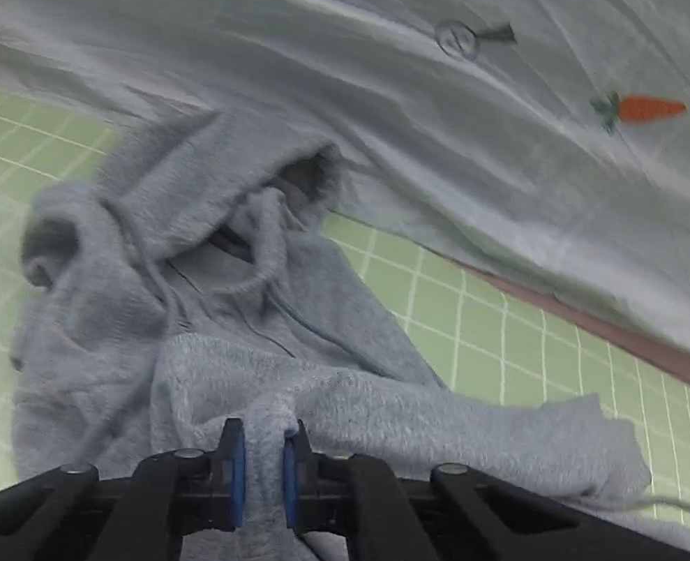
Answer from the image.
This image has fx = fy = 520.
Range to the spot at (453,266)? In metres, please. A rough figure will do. 0.40 meters
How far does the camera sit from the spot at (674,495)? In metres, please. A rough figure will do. 0.33 meters
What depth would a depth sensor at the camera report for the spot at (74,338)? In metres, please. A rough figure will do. 0.21 meters
